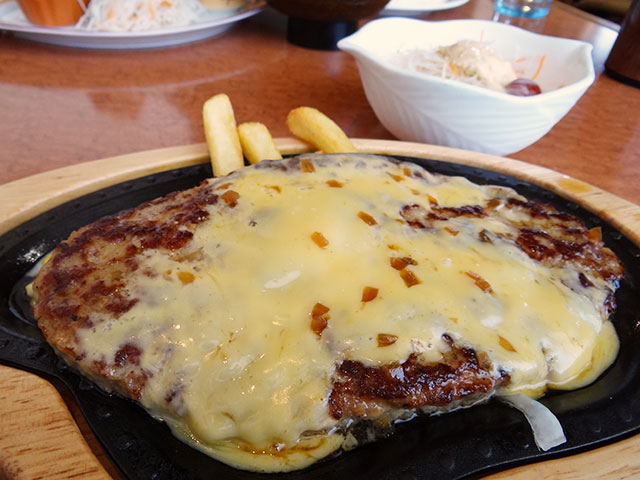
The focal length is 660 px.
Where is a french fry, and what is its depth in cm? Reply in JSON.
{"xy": [222, 135], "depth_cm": 28.7}
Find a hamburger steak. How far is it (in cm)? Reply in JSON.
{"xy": [329, 303], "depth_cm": 20.7}
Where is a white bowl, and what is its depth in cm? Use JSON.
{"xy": [464, 100], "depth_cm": 31.0}
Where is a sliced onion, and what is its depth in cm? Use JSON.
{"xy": [538, 420], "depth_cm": 20.5}
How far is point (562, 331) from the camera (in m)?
0.21
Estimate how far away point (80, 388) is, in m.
0.20
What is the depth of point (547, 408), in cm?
21.0
